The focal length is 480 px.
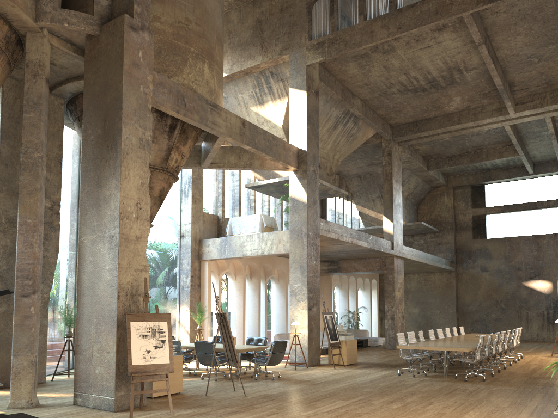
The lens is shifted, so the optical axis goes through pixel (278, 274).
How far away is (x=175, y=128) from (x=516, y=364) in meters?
11.6

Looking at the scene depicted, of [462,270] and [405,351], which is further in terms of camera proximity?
[462,270]

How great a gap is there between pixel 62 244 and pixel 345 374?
40.1 meters

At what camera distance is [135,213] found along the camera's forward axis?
7904mm

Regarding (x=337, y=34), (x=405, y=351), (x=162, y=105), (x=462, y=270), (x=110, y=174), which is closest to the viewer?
(x=110, y=174)

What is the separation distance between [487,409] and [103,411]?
240 inches

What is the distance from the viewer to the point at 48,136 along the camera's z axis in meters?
10.4

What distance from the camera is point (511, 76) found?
15921mm

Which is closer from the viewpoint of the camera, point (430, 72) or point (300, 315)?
point (300, 315)

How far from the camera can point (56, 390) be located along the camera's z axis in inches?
373

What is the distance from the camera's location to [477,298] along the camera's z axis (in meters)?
26.8

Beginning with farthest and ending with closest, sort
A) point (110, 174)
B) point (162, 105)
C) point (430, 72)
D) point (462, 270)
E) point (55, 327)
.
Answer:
point (55, 327), point (462, 270), point (430, 72), point (162, 105), point (110, 174)

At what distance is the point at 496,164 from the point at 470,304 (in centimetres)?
776

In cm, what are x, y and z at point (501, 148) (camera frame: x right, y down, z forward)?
(1058, -598, 2282)

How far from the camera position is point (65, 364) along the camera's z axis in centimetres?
3748

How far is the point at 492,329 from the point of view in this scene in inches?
1035

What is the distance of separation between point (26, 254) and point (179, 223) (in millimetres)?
43990

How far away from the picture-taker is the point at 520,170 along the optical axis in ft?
84.4

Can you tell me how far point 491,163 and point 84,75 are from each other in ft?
73.3

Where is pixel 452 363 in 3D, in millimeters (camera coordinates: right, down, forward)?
(4978, 2581, 13778)

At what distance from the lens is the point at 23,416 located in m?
1.24

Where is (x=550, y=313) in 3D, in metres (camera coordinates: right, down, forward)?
(14.05, 2.05, 24.77)
